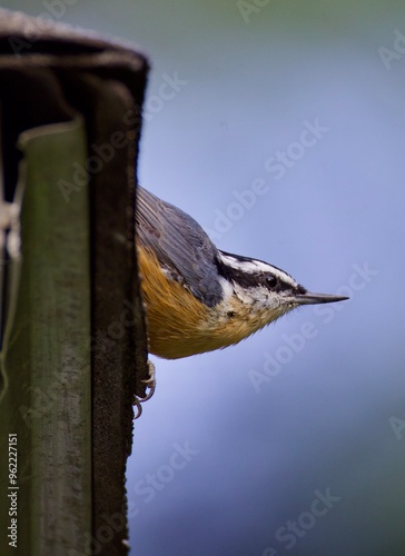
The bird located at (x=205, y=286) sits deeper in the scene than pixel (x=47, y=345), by 13.0 cm.
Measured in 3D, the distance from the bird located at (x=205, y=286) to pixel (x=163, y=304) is 1.6 cm.
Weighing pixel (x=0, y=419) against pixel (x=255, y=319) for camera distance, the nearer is pixel (x=0, y=419).
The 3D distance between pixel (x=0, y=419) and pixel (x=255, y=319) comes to 15.4 cm.
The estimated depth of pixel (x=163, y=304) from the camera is 33.9 cm.
